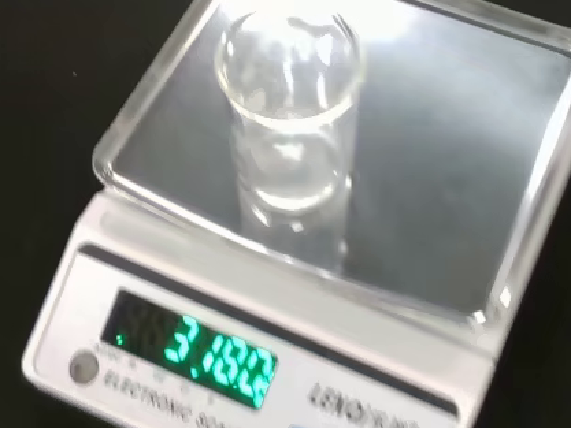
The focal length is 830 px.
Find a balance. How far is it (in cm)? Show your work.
Pixel: (336, 163)
Endpoints: (100, 143), (517, 303)
Size in pixels = sqrt((517 - 100)**2 + (303 - 143)**2) = 447 px
Physical size ~ 18.8 cm
Depth = focal length * physical size / size in pixels = 830 * 18.8 / 447 = 34.9 cm
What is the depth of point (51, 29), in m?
0.480
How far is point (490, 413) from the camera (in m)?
0.383
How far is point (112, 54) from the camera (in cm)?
47.3
